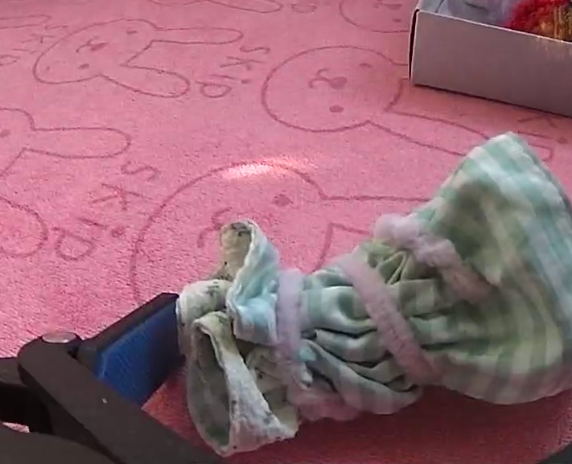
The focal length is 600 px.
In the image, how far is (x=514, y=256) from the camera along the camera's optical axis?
110 millimetres

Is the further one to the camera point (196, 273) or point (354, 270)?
point (196, 273)

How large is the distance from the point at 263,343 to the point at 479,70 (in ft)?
0.568

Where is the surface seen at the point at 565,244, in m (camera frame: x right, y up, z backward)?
(0.054, -0.003, -0.109)

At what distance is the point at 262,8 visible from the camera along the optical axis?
0.338 meters

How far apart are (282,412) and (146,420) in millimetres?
50

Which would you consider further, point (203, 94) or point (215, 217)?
point (203, 94)

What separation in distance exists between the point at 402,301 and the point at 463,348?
0.016 m

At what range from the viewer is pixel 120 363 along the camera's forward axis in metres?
0.111

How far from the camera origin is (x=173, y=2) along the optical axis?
35.1 cm

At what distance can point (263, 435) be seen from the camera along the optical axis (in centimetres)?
11.7

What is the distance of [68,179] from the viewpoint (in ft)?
0.723

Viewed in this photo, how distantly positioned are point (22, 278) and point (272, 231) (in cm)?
8.4

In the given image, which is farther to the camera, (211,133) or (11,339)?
(211,133)

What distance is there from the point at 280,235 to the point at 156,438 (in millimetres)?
123

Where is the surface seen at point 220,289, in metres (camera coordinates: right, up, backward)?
(-0.014, -0.013, -0.129)

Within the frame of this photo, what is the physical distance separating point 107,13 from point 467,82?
227 mm

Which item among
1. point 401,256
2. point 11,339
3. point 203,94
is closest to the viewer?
point 401,256

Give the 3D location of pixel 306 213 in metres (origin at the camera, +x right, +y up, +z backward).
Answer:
(0.007, 0.006, -0.201)

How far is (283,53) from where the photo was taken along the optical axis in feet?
0.953

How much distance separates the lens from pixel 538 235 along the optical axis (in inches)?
4.28

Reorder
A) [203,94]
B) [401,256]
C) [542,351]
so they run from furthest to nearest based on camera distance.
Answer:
[203,94], [401,256], [542,351]

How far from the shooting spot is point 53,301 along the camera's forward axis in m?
0.175
